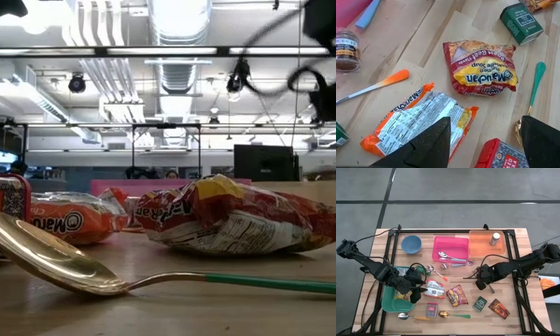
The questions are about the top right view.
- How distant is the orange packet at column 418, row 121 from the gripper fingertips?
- My estimate: 18 centimetres.
